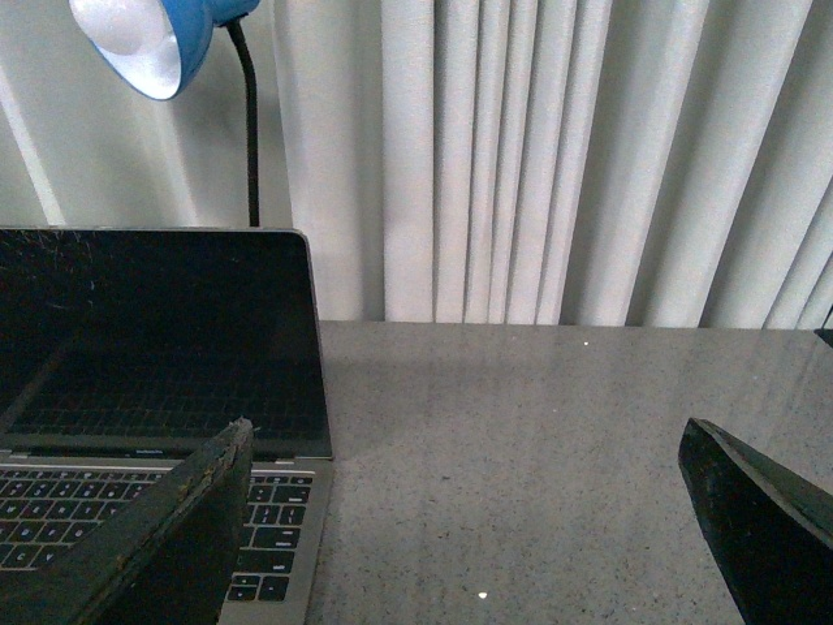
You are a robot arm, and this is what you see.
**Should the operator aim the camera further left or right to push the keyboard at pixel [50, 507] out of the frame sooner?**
Right

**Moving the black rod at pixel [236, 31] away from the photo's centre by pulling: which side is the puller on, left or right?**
Left

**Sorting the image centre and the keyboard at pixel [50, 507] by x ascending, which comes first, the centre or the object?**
The object

